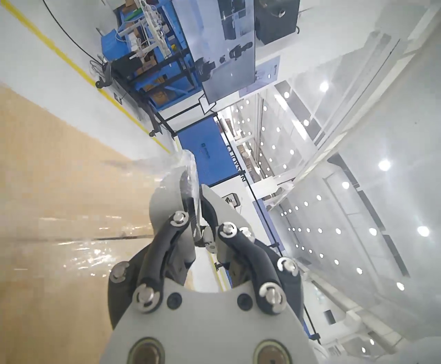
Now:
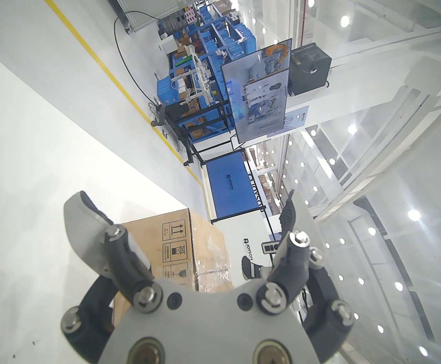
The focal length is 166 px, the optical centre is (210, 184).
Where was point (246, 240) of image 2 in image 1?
hidden
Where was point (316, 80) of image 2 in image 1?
[285, 25]
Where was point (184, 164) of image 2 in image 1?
[149, 134]
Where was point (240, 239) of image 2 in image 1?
hidden
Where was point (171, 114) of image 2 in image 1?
[120, 72]
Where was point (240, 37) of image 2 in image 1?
out of view
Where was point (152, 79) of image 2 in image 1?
[94, 35]
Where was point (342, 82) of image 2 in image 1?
[312, 28]
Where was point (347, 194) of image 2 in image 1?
[321, 153]
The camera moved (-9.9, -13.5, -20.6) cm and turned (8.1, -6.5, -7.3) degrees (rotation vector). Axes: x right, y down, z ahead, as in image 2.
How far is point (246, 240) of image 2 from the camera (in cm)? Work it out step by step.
Same point in image 1: hidden, so can't triangulate
Depth ≈ 311.0 cm
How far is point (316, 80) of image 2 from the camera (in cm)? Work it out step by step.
Same point in image 1: (285, 25)
Lens distortion: too large to triangulate
Depth ≈ 300.1 cm
